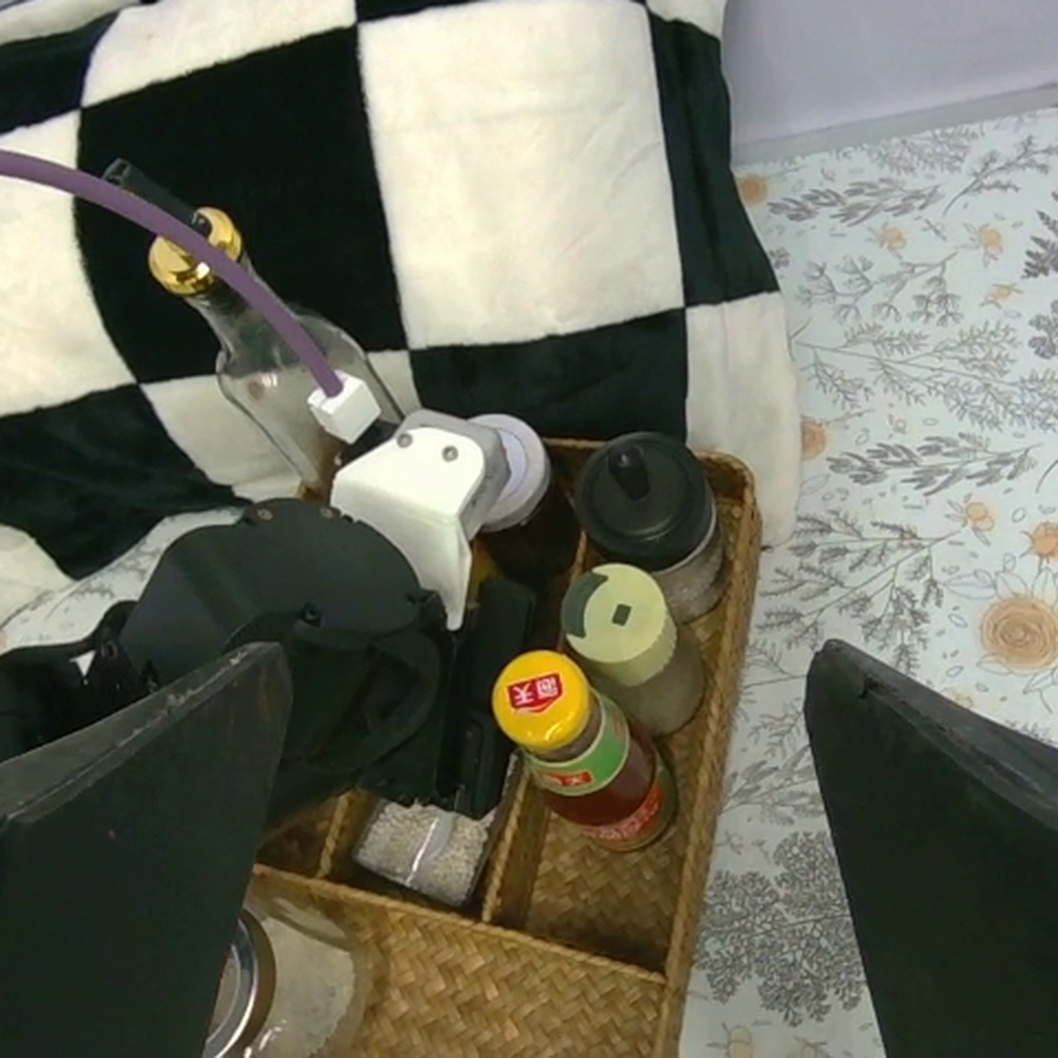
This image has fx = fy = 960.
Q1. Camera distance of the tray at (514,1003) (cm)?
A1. 45.9 cm, roughly.

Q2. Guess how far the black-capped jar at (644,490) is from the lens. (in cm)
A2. Estimated at 43.0 cm.

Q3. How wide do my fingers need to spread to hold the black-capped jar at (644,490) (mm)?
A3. roughly 58 mm

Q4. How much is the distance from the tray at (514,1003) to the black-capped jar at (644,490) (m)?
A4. Best guess: 0.256 m.

